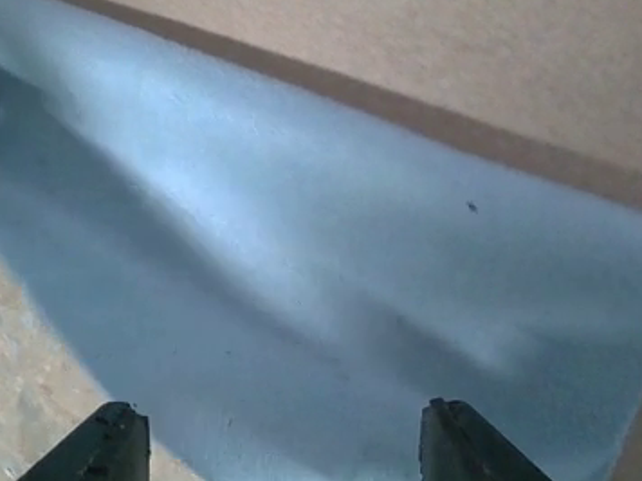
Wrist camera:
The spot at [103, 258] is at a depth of 141mm.
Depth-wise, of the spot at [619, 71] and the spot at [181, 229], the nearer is the spot at [619, 71].
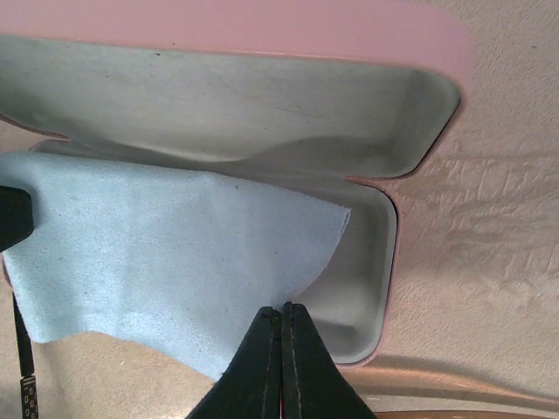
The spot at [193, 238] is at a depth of 124mm.
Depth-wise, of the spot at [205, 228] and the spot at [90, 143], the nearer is the spot at [205, 228].
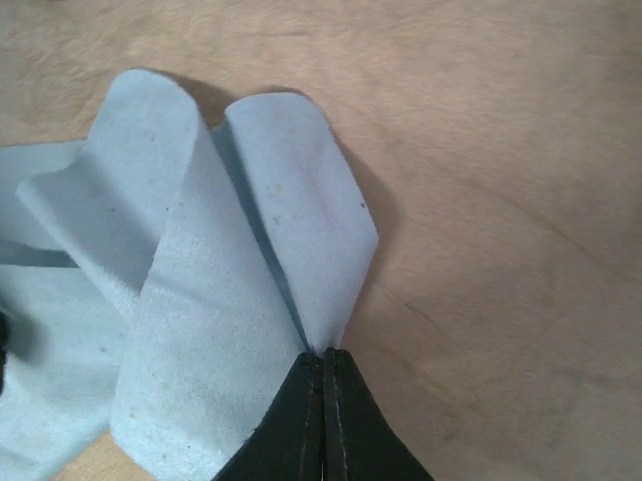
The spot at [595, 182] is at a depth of 80mm.
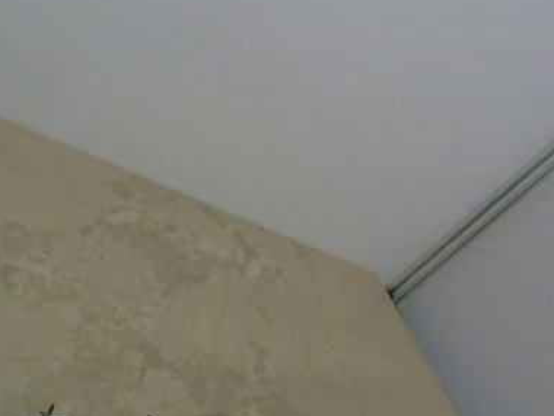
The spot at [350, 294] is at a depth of 852mm.
